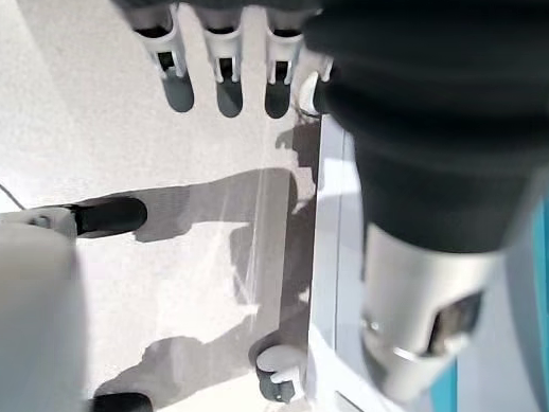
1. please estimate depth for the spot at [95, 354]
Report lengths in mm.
509
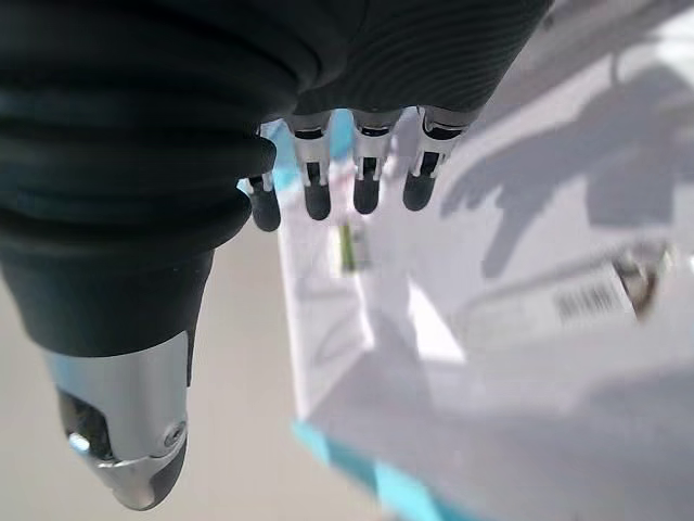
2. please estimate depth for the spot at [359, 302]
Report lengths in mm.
455
